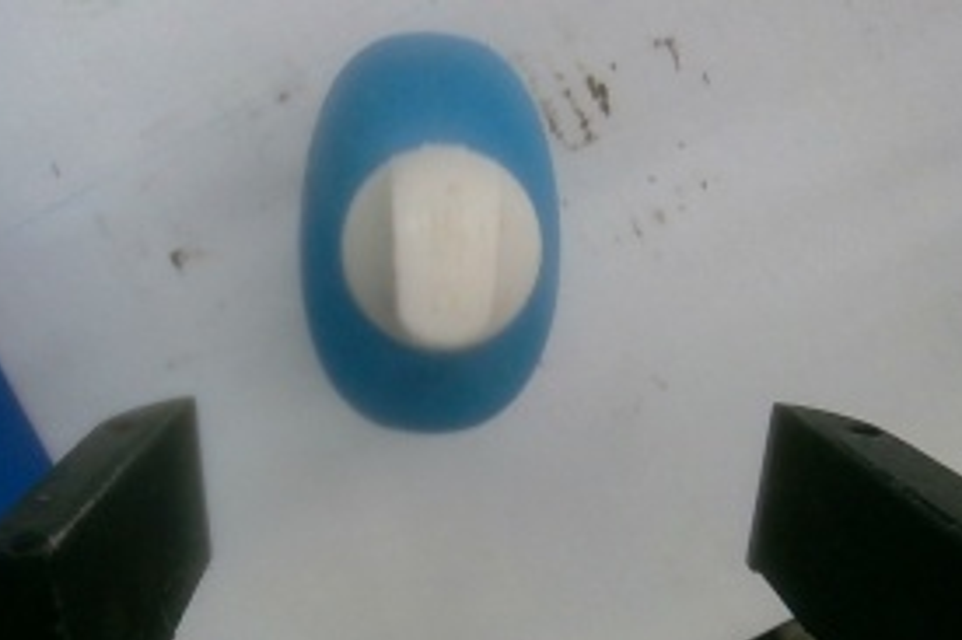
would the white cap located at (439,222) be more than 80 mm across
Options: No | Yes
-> No
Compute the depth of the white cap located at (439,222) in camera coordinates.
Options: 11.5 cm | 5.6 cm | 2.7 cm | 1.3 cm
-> 11.5 cm
